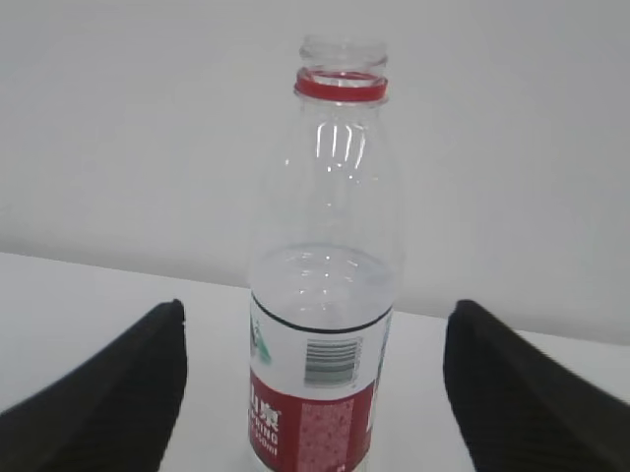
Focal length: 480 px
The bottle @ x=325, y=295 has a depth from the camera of eighteen centimetres.
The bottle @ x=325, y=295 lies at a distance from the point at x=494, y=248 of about twenty-five centimetres.
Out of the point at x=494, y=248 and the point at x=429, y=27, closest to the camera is the point at x=429, y=27.
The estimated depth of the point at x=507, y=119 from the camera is thirty-four centimetres.
